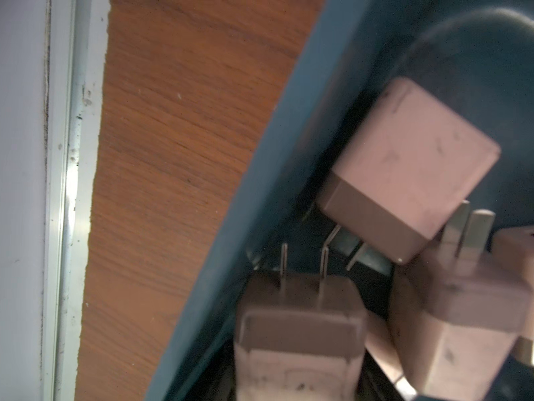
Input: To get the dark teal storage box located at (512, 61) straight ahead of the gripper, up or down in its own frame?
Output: up
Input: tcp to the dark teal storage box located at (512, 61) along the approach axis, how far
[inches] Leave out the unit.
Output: 1.3
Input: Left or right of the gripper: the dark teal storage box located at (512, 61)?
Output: right
